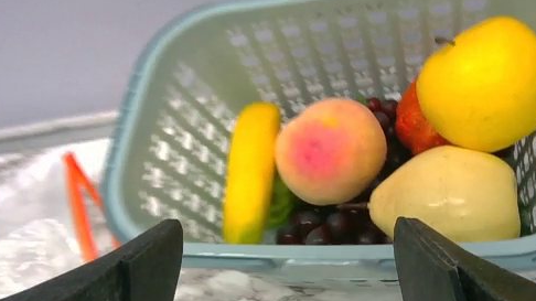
If we only count the gripper's forward direction, how far is the banana located at column 250, row 171 from the fingertips? (Unit: m) Answer in JSON.

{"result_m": 0.127}

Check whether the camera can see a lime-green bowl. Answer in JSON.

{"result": false}

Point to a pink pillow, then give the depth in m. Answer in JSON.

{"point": null, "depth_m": null}

After a 0.097 meters push forward along its pointing axis, is the end effector still shy of the teal basket located at column 173, row 127? Answer in JSON.

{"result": true}

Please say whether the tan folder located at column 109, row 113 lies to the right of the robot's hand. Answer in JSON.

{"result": null}

